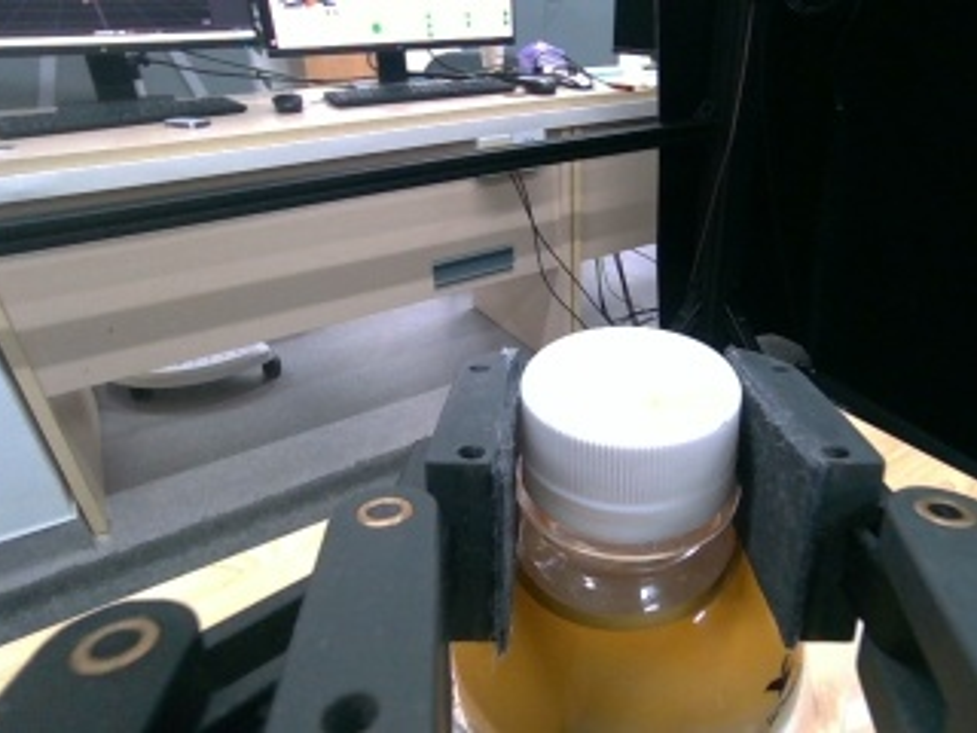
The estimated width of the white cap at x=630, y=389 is 1 in.
